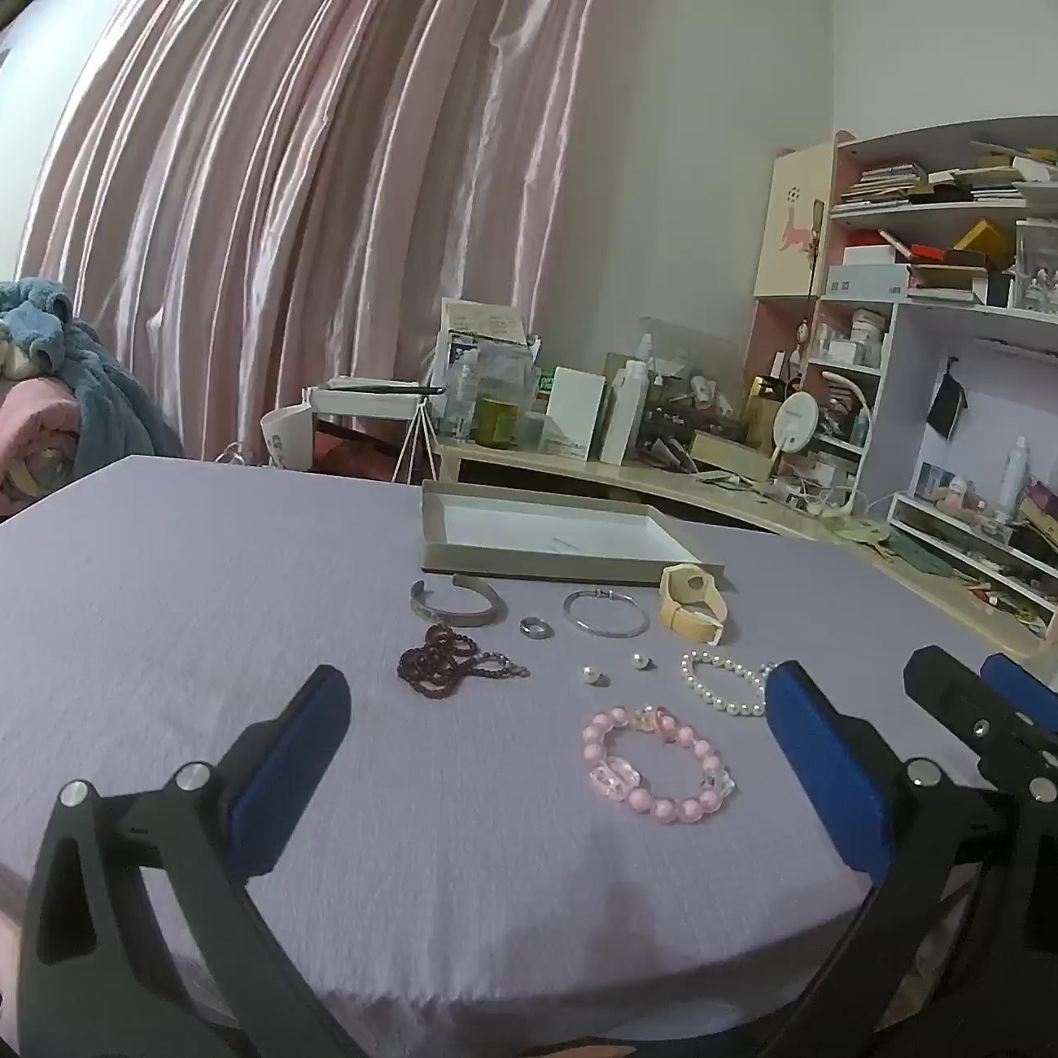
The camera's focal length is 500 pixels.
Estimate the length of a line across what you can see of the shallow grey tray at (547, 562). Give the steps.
Actual span ≈ 30.3 cm
Edges: (421, 526), (688, 548)
Span in pixels = √((688 − 421)² + (548 − 526)²) = 268 px
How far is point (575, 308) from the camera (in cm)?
128.0
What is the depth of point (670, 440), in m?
1.269
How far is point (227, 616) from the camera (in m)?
0.281
